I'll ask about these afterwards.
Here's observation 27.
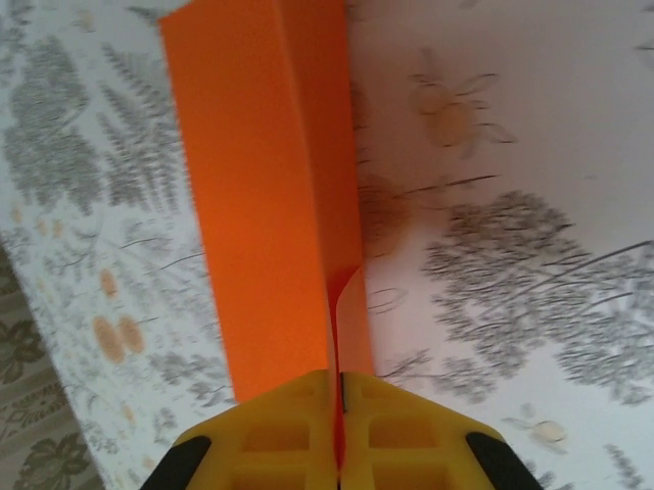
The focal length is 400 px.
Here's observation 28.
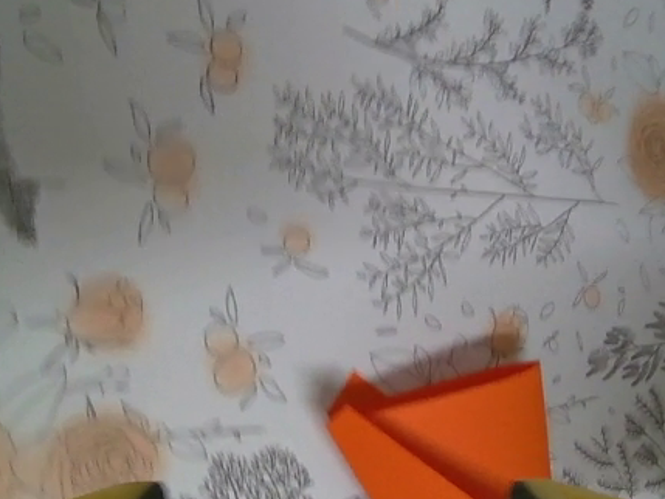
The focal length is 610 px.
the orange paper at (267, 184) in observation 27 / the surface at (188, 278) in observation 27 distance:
98 mm
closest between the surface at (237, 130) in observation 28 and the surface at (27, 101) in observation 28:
The surface at (27, 101) in observation 28
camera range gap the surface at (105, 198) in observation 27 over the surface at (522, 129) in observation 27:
136 mm
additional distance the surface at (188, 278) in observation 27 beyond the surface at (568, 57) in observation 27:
120 mm
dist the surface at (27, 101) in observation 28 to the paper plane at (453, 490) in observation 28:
162 mm
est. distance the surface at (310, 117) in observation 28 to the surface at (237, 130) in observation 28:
24 mm
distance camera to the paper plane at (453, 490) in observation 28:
183 mm
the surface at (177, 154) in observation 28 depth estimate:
167 mm
